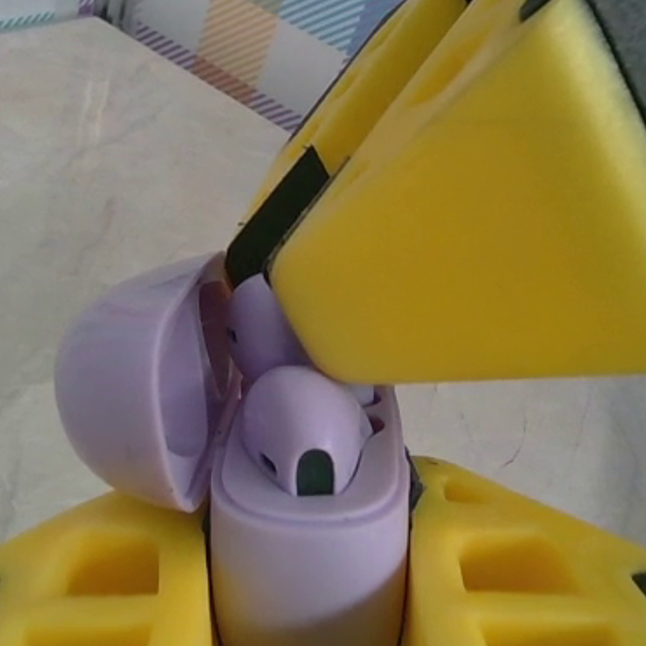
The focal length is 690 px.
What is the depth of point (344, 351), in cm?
7.0
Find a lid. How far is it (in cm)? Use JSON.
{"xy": [145, 379], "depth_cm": 6.1}
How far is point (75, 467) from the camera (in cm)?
34.5
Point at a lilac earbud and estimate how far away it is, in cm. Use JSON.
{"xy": [304, 425], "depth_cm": 6.4}
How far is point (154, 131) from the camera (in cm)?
62.3
